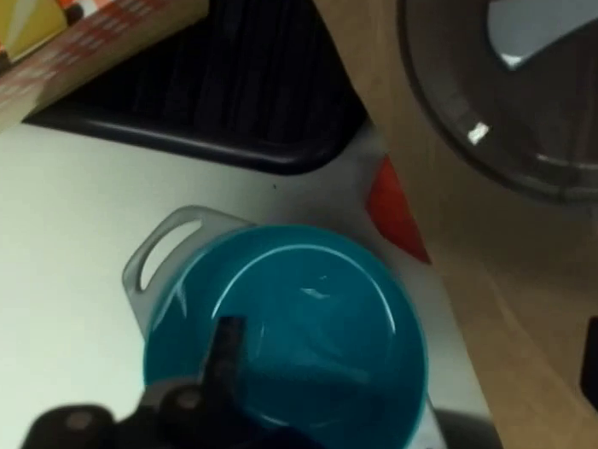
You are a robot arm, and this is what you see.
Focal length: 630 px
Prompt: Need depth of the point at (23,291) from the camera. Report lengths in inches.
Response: 13.2 in.

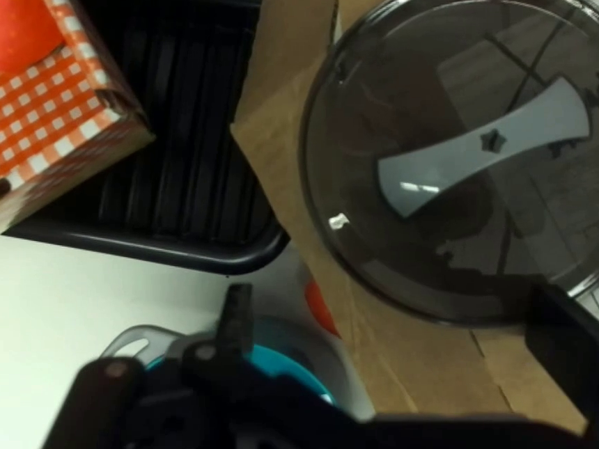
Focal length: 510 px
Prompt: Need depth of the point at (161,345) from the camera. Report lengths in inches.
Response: 8.8 in.

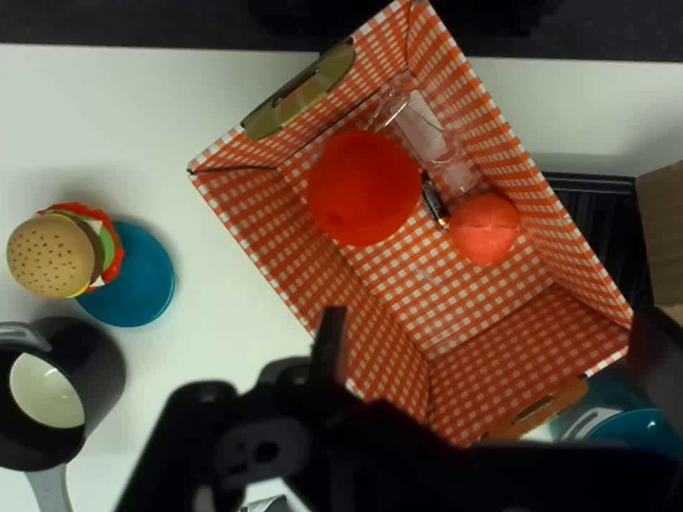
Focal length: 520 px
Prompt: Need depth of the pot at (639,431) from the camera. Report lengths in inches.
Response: 17.7 in.

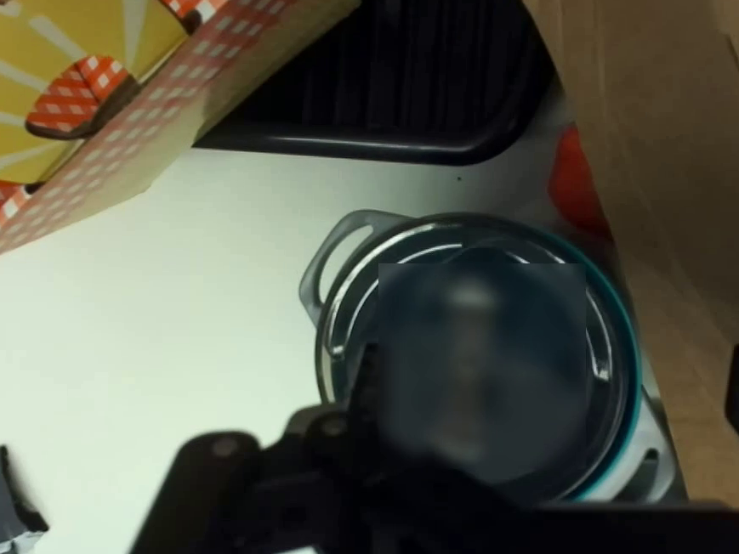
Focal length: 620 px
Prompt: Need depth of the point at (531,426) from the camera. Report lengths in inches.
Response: 8.0 in.

